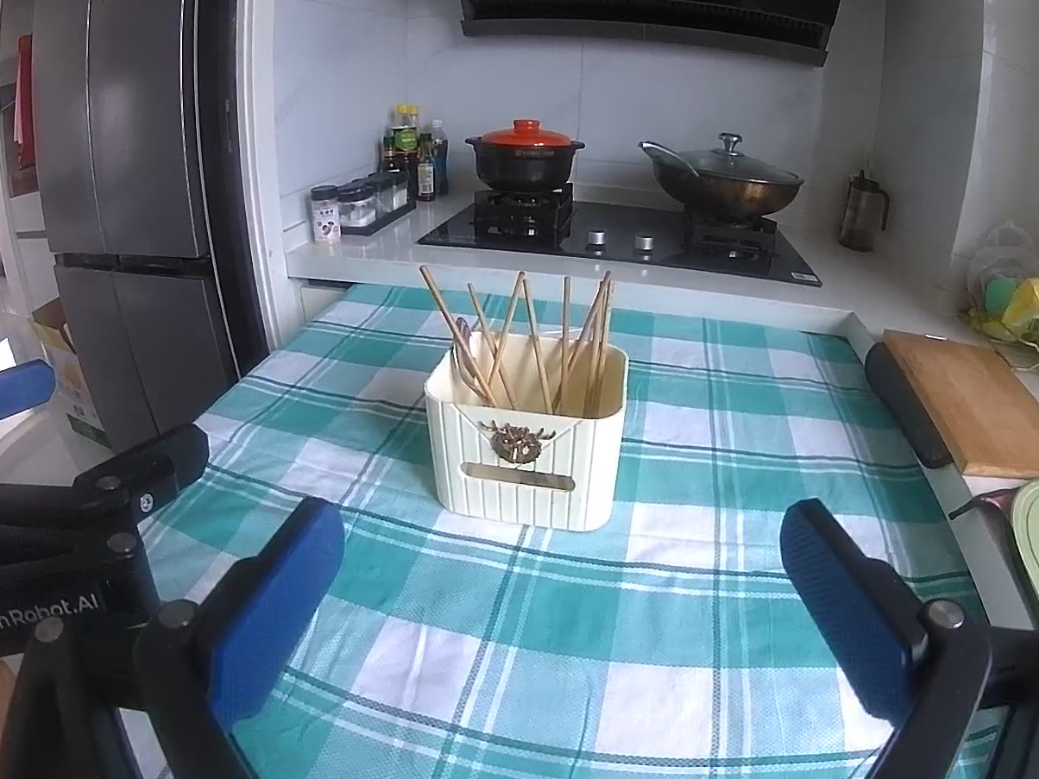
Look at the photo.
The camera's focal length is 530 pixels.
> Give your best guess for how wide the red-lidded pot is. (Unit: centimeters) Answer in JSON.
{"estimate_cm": 21.6}
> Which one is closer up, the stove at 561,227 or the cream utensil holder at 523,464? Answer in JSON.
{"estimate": "cream utensil holder"}
